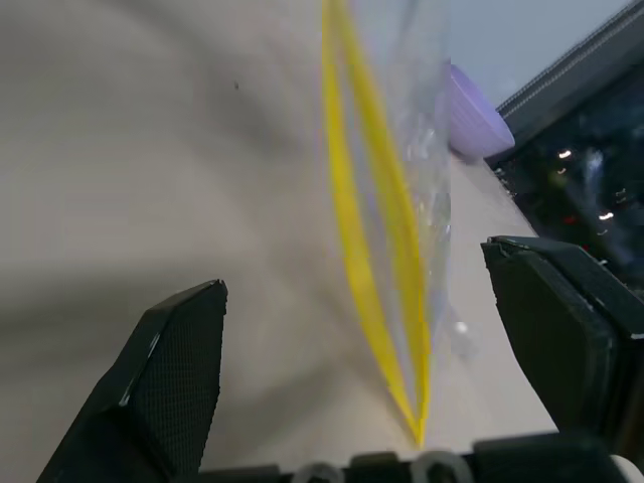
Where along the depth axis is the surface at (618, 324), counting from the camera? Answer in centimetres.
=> Roughly 5.8cm.
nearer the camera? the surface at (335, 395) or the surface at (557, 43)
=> The surface at (335, 395).
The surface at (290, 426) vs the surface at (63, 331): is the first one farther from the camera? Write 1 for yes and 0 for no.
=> 1
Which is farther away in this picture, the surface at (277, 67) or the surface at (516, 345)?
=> The surface at (277, 67).
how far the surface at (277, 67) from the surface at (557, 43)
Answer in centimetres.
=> Roughly 62.2cm.
